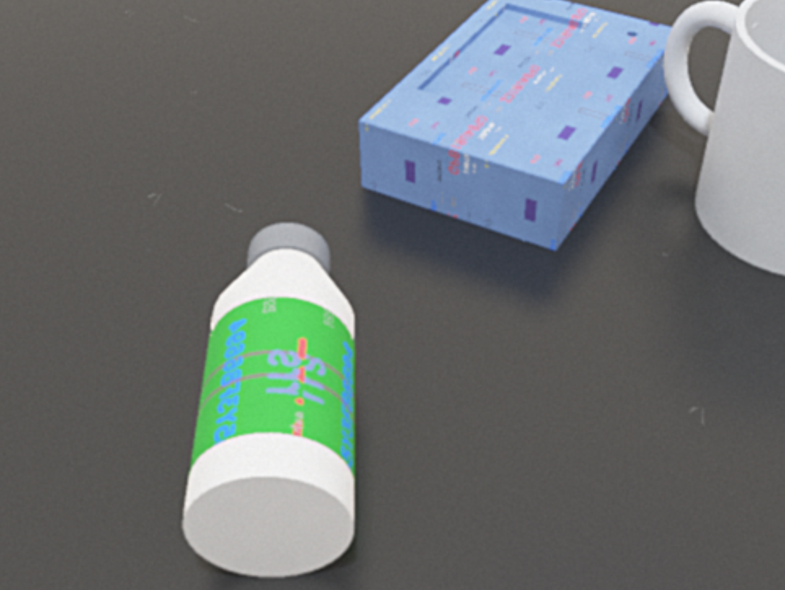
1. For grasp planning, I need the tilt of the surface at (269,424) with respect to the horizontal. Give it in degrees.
3
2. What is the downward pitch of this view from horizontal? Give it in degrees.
41
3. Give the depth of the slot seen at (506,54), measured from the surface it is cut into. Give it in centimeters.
0.4
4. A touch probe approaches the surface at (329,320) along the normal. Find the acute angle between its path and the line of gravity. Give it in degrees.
45
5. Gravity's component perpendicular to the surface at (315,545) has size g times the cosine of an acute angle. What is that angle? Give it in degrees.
90
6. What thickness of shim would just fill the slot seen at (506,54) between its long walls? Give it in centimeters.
4.4
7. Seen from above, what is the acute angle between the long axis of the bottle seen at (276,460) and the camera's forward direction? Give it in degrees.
0
